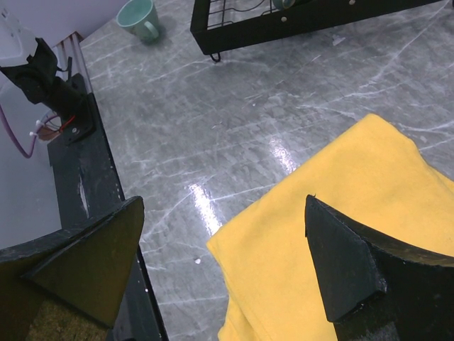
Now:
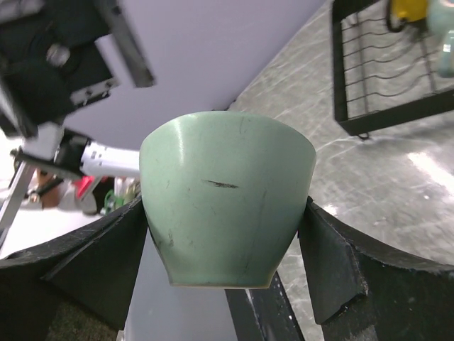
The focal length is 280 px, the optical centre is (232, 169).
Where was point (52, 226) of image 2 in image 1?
out of view
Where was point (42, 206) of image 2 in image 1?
out of view
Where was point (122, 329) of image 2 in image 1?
on the gripper
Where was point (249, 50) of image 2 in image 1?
out of view
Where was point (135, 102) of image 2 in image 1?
out of view
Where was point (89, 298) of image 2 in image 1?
on the gripper
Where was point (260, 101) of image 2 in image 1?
hidden
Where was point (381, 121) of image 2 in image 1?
[229, 39]
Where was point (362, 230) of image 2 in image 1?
[202, 133]
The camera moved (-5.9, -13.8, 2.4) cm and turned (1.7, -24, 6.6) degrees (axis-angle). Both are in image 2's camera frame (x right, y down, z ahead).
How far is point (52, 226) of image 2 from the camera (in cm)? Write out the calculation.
Same point in image 1: out of view, so can't triangulate
Depth ≈ 212.8 cm
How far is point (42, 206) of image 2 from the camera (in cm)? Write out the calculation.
Same point in image 1: out of view, so can't triangulate
Depth ≈ 131.8 cm
